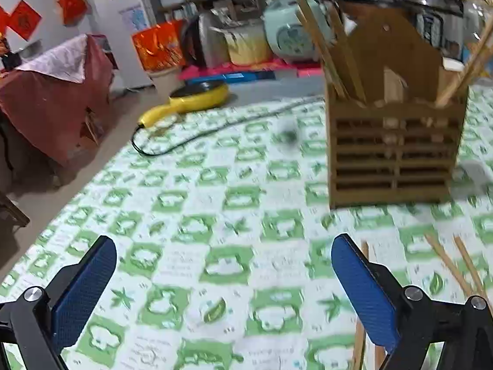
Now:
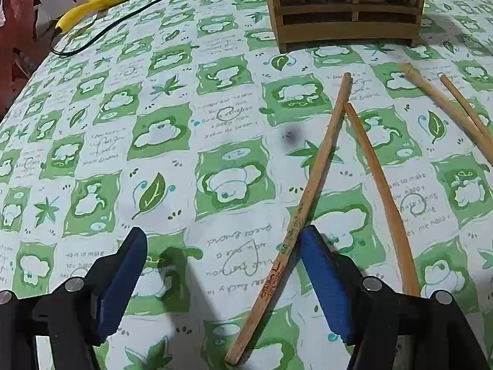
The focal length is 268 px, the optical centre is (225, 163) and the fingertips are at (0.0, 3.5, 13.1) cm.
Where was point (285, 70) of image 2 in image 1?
[330, 229]
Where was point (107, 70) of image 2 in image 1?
[186, 191]
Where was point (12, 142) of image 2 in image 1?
[90, 223]
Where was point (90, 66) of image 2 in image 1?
[170, 180]
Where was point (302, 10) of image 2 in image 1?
[352, 179]
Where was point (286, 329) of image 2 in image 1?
out of view
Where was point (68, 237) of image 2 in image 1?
[141, 325]
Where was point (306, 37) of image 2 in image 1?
[353, 200]
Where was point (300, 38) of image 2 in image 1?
[348, 200]
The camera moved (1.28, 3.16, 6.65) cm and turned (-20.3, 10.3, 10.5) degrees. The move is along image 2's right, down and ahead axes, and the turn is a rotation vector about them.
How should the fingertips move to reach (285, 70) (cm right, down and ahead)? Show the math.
Same point in image 1: (330, 229)
Lens distortion: too large to triangulate
Depth ≈ 19.6 cm
Right of the camera ≈ 4.7 cm
Down from the camera ≈ -7.2 cm
From the fingertips = (right, down, depth) - fingertips = (4.7, -7.2, 19.6) - (0.0, 3.5, 13.1) = (4.7, -10.7, 6.5) cm
Between the fingers? no
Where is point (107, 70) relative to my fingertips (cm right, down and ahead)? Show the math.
Same point in image 1: (186, 191)
Lens distortion: too large to triangulate
Depth ≈ 25.9 cm
Right of the camera ≈ -12.8 cm
Down from the camera ≈ -10.1 cm
From the fingertips = (right, down, depth) - fingertips = (-12.8, -10.1, 25.9) - (0.0, 3.5, 13.1) = (-12.8, -13.6, 12.8) cm
Between the fingers? no
